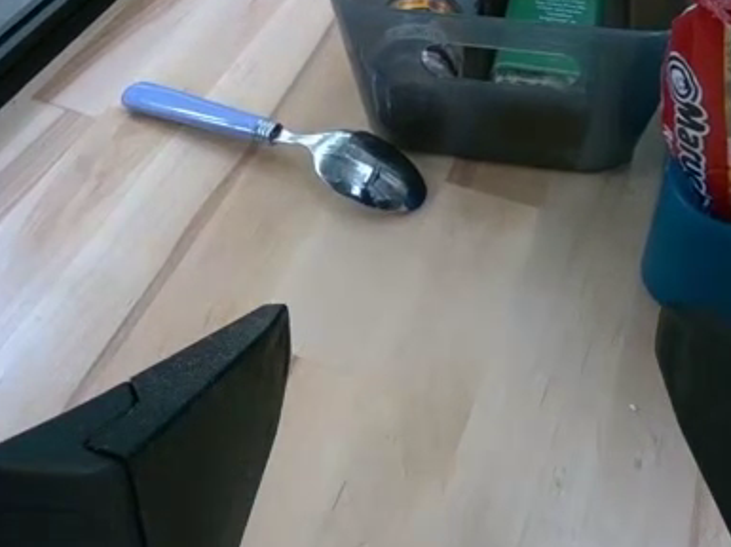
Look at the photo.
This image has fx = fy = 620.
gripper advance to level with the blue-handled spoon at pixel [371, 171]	16 centimetres
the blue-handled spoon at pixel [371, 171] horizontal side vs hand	left
